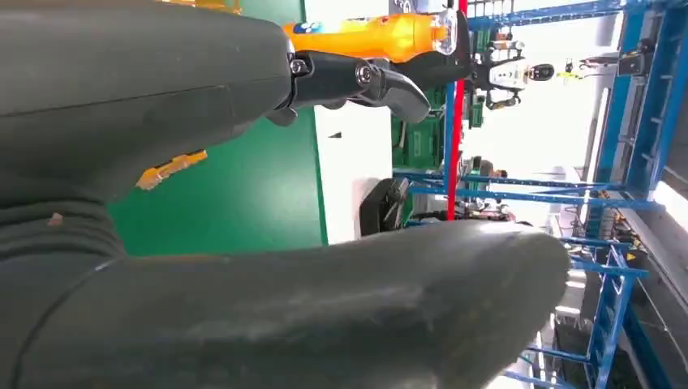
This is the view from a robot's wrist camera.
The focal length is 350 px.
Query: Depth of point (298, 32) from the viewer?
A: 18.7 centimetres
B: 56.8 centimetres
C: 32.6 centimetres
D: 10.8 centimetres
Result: B
